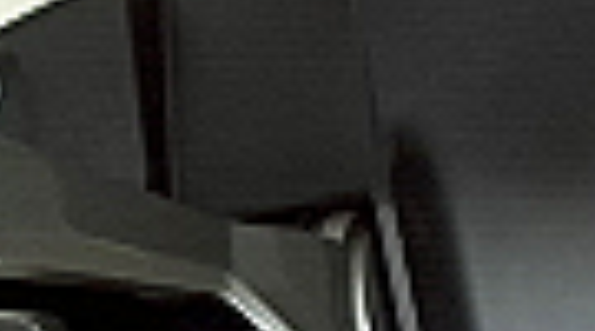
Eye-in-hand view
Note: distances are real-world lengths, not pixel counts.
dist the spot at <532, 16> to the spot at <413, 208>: 136 millimetres
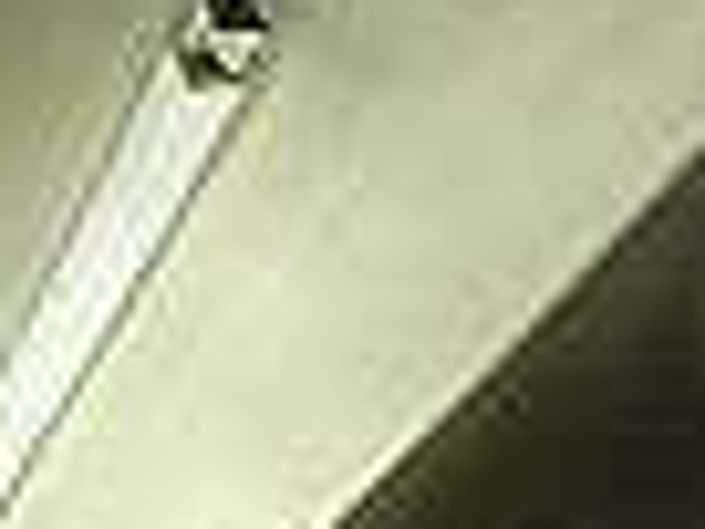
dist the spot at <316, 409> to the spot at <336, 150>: 306 millimetres
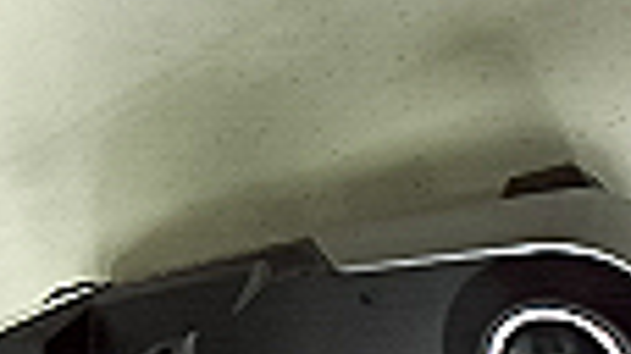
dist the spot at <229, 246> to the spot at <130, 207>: 177 millimetres
